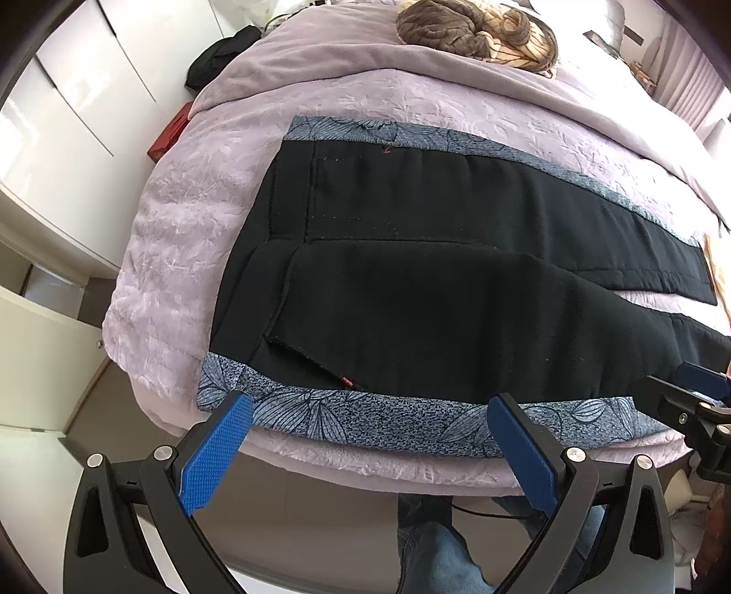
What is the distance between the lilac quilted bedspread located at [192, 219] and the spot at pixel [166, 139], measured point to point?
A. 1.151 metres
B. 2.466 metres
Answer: A
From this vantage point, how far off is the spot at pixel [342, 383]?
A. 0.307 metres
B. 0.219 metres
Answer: B
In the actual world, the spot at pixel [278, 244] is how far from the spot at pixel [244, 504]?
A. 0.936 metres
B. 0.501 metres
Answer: A
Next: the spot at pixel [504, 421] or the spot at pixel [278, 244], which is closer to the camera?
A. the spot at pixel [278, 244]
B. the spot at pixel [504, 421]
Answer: B
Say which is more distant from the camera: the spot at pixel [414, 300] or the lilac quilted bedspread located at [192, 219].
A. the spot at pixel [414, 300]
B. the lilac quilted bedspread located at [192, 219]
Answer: B
